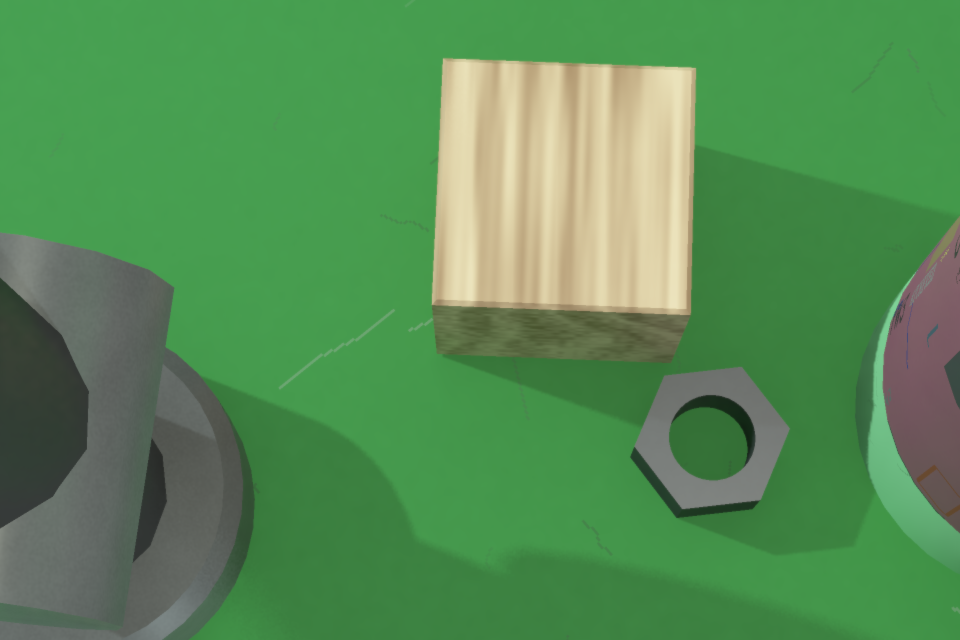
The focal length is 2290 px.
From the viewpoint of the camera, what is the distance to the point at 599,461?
0.556 meters

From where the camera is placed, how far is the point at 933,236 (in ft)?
1.862

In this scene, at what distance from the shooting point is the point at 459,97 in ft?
1.691

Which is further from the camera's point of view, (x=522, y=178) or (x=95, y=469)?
(x=522, y=178)

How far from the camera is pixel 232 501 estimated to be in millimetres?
521

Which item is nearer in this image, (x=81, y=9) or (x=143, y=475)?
(x=143, y=475)

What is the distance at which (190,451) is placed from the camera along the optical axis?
0.521 m

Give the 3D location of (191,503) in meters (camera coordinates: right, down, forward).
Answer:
(-0.065, 0.042, 0.519)

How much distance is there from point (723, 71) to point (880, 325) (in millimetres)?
78

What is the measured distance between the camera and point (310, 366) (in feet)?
1.841

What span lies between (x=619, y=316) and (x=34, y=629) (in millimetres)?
149

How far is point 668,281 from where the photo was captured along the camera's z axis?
0.506 meters

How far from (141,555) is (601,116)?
0.143 m

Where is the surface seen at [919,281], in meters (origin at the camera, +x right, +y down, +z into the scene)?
(0.095, -0.008, 0.493)

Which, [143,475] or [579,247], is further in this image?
[579,247]

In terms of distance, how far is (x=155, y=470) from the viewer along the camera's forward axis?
0.505 metres

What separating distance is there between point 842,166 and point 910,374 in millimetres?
98
